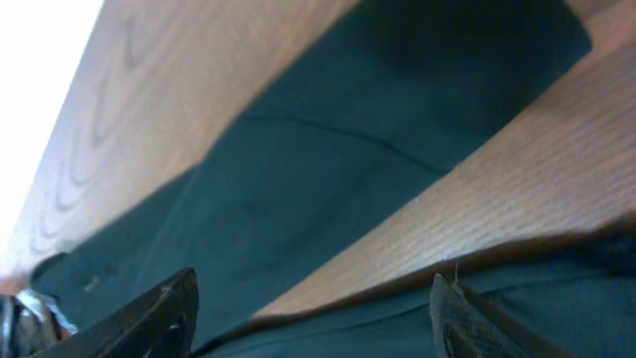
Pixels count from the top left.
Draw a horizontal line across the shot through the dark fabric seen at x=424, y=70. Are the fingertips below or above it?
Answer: below
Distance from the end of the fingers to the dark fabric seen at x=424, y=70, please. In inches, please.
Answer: 5.4 in
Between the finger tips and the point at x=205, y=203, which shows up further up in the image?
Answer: the point at x=205, y=203
